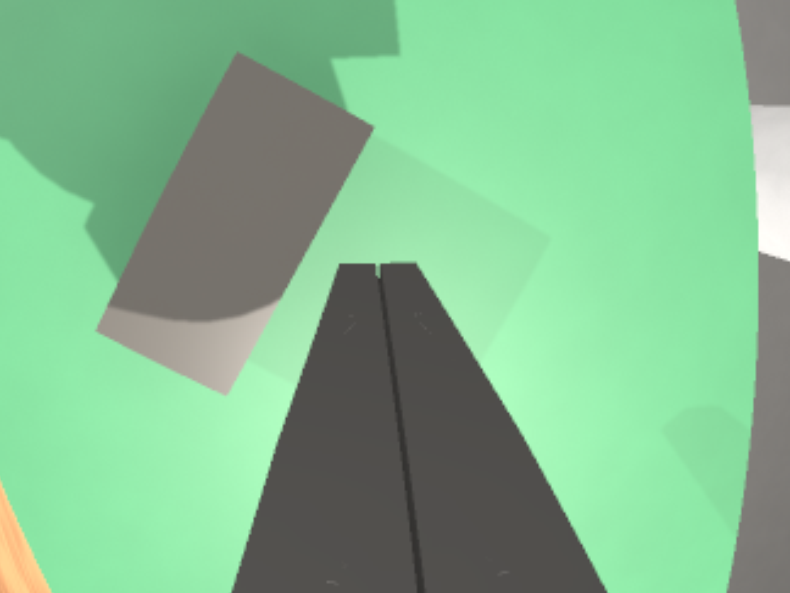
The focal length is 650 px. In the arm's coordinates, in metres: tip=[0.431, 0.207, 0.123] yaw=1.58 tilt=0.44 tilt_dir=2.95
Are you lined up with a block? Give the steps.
Block: pixel (232, 223)
Spot straight below the gripper: (329, 220)
Gap right in the picture ≈ -0.026 m
Gap up in the picture ≈ 0.005 m
Picture right, in the arm's axes = (cos(yaw), sin(yaw)) = (cos(1.58), sin(1.58)) = (-0.009, 1.000)
Picture up, in the arm's axes = (-sin(yaw), cos(yaw)) = (-1.000, -0.009)
Move = gap right × picture right + gap up × picture up = -0.026 × (-0.009, 1.000) + 0.005 × (-1.000, -0.009) = (-0.005, -0.026) m
Goal = tip + move = (0.431, 0.207) + (-0.005, -0.026) = (0.426, 0.181) m
Length of the move = √((-0.005)² + (-0.026)²) = 0.026 m
Lined up (within 0.02 m)? 0.026 ≥ 0.02, so no
